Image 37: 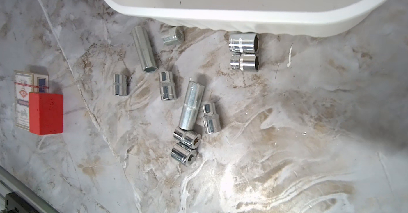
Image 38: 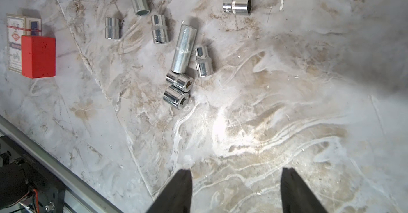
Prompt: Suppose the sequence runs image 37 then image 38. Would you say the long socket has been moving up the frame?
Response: yes

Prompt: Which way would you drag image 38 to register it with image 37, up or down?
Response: down

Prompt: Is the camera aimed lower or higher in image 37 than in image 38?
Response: higher

